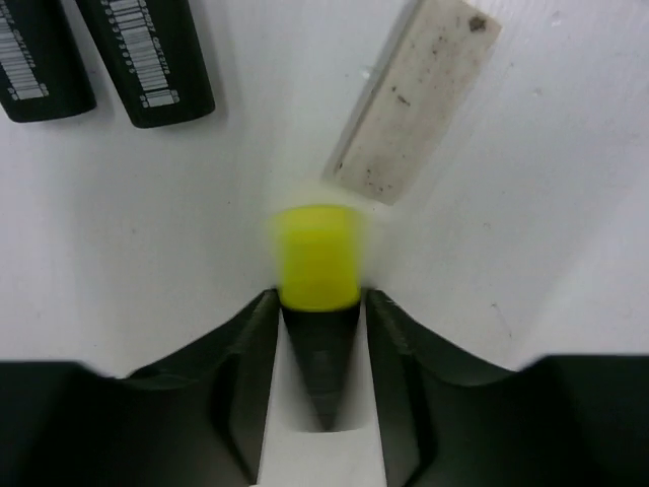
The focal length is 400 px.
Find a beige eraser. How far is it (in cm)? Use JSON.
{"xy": [416, 96], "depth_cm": 10.2}
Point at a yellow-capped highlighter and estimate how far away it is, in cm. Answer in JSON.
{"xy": [316, 254], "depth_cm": 12.8}
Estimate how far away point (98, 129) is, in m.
0.116
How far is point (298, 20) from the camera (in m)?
0.102
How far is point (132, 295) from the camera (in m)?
0.148
